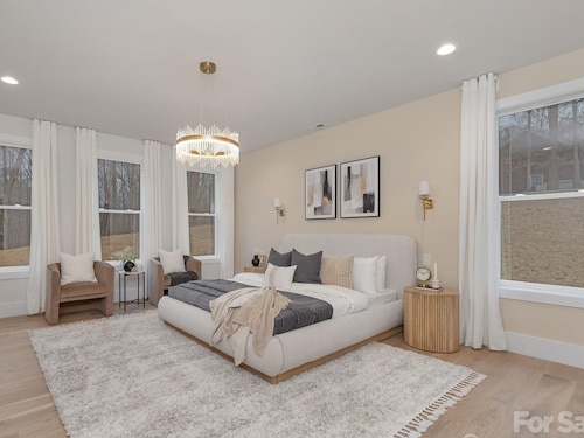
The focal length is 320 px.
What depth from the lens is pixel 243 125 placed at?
16.3 ft

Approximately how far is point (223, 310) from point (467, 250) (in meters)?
2.73

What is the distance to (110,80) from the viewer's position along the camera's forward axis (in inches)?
132

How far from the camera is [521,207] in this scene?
12.1 feet

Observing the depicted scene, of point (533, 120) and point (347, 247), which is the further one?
point (347, 247)

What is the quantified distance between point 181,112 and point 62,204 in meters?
2.46

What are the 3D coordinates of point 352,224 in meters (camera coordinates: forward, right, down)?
(4.90, 0.87, 0.10)

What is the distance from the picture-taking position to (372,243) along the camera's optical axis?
4.45 m

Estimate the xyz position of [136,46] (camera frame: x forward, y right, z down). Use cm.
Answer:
(277, -141, -154)

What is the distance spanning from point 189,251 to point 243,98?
3.51 metres

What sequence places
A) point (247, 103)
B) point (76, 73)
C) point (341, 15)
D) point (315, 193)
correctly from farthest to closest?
point (315, 193) > point (247, 103) > point (76, 73) > point (341, 15)

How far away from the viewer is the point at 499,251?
366cm

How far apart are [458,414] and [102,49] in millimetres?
4109

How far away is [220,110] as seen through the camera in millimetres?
4302

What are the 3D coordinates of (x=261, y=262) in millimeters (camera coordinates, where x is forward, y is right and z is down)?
(6041, -629, 838)

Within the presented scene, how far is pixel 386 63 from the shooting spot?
3331mm

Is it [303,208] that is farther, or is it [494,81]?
[303,208]

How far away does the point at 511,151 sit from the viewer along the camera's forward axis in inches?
149

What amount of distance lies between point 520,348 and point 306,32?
12.1ft

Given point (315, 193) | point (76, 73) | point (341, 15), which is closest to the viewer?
point (341, 15)

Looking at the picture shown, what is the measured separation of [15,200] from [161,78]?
3.24 m

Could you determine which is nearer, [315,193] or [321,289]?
[321,289]

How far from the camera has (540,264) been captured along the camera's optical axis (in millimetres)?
3536
